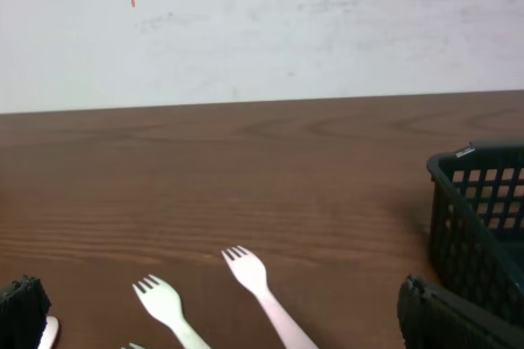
Q1. What's the straight-line gap from fingertip to the white fork at pixel (246,267)? Roughly is fine. Tell me briefly.
A1. About 23 cm straight-line.

Q2. For a straight-on approach to the white handle at pixel (280,319), what lateral and vertical repositioning does the gripper need first? Roughly is fine. Tell me briefly.
A2. Approximately 5 cm right and 15 cm down.

Q3. Would the gripper still be short of the white handle at pixel (280,319) after advancing 30 cm in the direction it points? Reply YES or NO.
A3. NO

